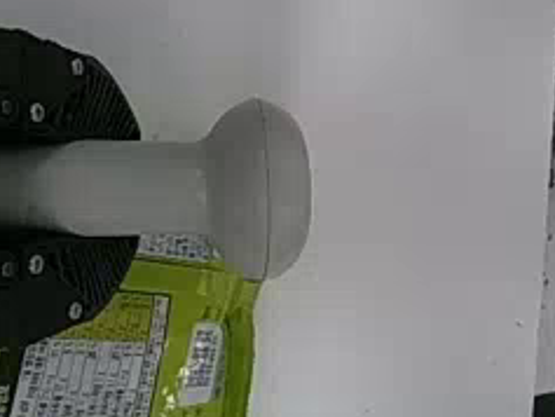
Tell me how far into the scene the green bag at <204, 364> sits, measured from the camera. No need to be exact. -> Roughly 252 mm.
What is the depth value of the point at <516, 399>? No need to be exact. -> Roughly 475 mm.
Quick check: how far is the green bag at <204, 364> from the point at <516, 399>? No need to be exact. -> Roughly 357 mm.
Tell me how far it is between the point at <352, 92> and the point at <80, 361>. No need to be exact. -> Roughly 242 mm.
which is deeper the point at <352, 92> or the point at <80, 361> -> The point at <352, 92>.
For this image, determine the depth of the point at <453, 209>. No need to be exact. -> Roughly 416 mm.
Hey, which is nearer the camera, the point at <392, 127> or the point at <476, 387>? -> The point at <392, 127>.
